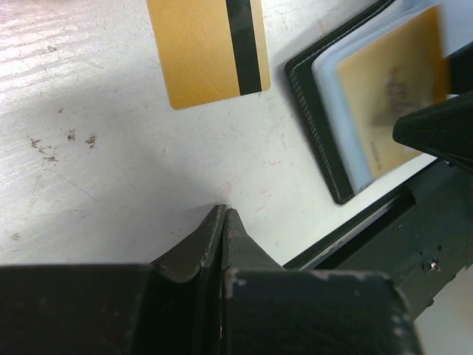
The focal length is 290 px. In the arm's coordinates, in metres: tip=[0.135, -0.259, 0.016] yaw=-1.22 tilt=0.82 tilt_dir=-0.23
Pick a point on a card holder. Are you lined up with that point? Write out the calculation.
Card holder: pixel (304, 89)
Spot straight below the gripper: (221, 212)
Gap right in the image ≈ 0.042 m
Gap up in the image ≈ 0.062 m
Image right, in the arm's axes = (cos(yaw), sin(yaw)) = (cos(-1.22), sin(-1.22)) = (0.344, -0.939)
Image up, in the arm's axes = (-sin(yaw), cos(yaw)) = (0.939, 0.344)
Move = gap right × image right + gap up × image up = 0.042 × (0.344, -0.939) + 0.062 × (0.939, 0.344) = (0.073, -0.018) m
Goal = tip + move = (0.135, -0.259) + (0.073, -0.018) = (0.208, -0.277) m
Length of the move = √(0.073² + (-0.018)²) = 0.075 m
Lined up (within 0.02 m)? 0.075 ≥ 0.02, so no
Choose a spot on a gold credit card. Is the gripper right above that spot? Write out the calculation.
Gold credit card: pixel (211, 41)
Spot straight below the gripper: (221, 212)
Gap right in the image ≈ -0.006 m
Gap up in the image ≈ 0.081 m
Image right, in the arm's axes = (cos(yaw), sin(yaw)) = (cos(-1.22), sin(-1.22)) = (0.344, -0.939)
Image up, in the arm's axes = (-sin(yaw), cos(yaw)) = (0.939, 0.344)
Move = gap right × image right + gap up × image up = -0.006 × (0.344, -0.939) + 0.081 × (0.939, 0.344) = (0.074, 0.033) m
Goal = tip + move = (0.135, -0.259) + (0.074, 0.033) = (0.209, -0.226) m
Length of the move = √(0.074² + 0.033²) = 0.081 m
Lined up (within 0.02 m)? 0.081 ≥ 0.02, so no
